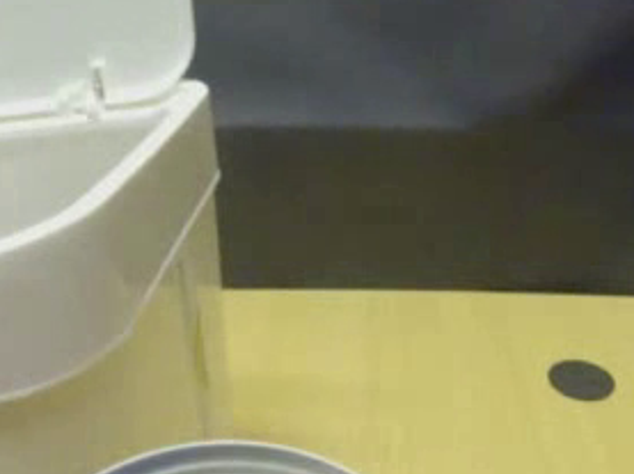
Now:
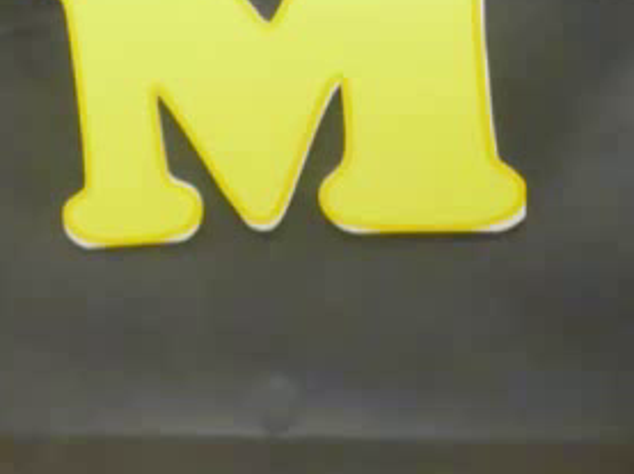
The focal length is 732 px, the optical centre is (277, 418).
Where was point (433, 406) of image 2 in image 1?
[268, 108]
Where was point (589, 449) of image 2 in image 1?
[425, 153]
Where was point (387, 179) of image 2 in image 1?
out of view
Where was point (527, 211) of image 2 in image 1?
out of view
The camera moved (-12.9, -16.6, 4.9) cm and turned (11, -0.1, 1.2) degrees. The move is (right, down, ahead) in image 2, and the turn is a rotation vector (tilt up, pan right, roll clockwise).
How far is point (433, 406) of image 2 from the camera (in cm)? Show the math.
Same point in image 1: (268, 108)
Lens distortion: too large to triangulate
Depth by eye: about 54.4 cm
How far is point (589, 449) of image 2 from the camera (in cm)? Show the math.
Same point in image 1: (425, 153)
Lens distortion: too large to triangulate
Depth by eye: about 54.4 cm
